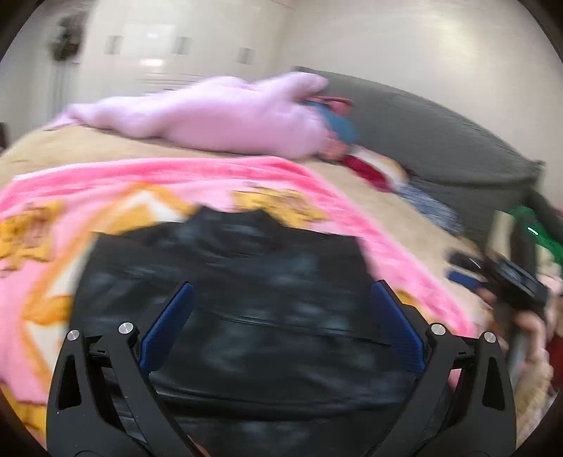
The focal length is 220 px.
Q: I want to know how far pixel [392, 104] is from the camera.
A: ~1144mm
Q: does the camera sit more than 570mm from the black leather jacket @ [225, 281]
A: nope
